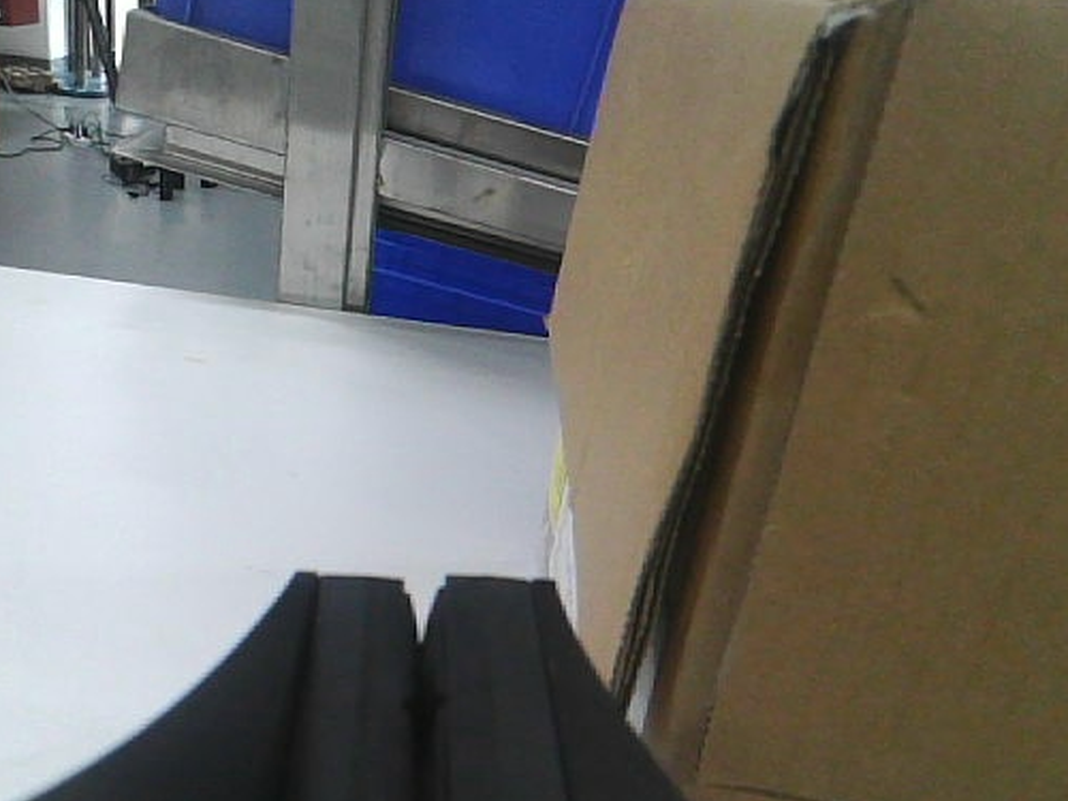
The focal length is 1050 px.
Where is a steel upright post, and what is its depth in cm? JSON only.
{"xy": [336, 129], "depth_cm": 69.0}
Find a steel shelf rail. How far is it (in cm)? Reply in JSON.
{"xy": [464, 171], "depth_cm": 71.4}
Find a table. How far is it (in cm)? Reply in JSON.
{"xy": [60, 492], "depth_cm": 48.1}
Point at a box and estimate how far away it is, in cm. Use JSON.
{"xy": [851, 430], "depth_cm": 15.8}
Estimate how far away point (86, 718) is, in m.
0.353
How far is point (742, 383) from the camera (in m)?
0.165
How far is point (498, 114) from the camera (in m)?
0.712
